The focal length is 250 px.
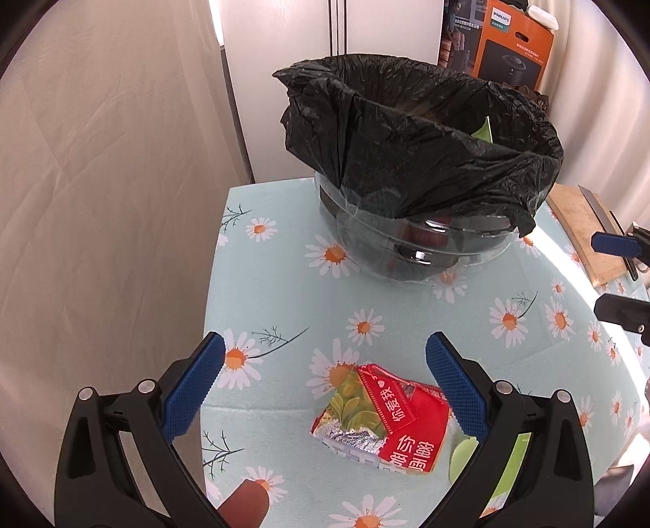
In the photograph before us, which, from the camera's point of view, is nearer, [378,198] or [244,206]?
[378,198]

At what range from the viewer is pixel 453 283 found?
0.259 meters

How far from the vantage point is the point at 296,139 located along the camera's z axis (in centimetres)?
16.1

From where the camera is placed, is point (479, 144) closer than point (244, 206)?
Yes

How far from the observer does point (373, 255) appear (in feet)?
0.701

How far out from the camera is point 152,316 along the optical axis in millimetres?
404

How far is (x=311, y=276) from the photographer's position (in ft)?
0.886

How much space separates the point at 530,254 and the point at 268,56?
3.845 feet

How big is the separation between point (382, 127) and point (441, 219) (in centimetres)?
7.0

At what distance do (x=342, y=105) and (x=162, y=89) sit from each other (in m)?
0.577

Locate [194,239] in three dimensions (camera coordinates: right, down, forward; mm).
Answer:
(-355, -70, 618)

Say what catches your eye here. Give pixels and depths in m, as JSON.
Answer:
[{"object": "bin", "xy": [419, 162], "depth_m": 0.118}, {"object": "daisy cloth", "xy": [284, 292], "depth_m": 0.260}, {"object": "crumpled red wrapper", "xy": [386, 423], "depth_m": 0.175}]

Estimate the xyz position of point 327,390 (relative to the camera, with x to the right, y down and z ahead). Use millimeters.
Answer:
(2, 113, 205)

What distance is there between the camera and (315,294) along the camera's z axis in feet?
0.849

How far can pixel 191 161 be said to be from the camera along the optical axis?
23.32 inches

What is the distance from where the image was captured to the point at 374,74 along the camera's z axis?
9.06 inches

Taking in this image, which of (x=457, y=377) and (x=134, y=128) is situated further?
(x=134, y=128)

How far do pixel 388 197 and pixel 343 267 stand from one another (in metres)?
0.137
